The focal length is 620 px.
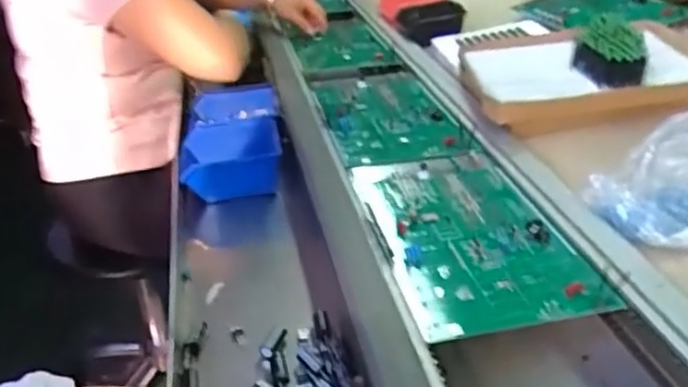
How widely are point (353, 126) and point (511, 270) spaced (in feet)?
1.303

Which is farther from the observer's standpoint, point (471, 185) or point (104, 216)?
point (104, 216)

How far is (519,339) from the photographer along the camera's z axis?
2.156 feet

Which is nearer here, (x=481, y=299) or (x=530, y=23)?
(x=481, y=299)

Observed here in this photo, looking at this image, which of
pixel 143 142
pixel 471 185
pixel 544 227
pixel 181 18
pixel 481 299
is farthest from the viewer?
pixel 143 142

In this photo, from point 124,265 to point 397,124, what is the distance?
0.623m

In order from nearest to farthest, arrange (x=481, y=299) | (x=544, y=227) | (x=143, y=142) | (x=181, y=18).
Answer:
(x=481, y=299) < (x=544, y=227) < (x=181, y=18) < (x=143, y=142)

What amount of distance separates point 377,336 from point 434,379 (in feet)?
0.221

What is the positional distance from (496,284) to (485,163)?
25.8cm

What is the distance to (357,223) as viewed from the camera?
65.9 cm

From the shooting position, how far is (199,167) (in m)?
0.794

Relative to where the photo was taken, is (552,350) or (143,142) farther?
(143,142)

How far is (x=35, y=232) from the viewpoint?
2.027 meters

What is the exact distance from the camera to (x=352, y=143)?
33.64 inches

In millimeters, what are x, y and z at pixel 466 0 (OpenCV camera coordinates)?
(332, -524, 1665)

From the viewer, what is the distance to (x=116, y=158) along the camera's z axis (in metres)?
1.095

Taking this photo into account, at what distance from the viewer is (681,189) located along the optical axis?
616mm

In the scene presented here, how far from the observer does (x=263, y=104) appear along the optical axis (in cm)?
102.1

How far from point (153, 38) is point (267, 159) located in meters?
0.366

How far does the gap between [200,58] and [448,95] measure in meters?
0.417

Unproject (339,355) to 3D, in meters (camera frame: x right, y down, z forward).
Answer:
(-0.004, 0.143, 0.542)

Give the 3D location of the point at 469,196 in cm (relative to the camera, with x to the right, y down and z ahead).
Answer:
(14.3, 0.3, 69.9)

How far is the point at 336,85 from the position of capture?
107.0 centimetres
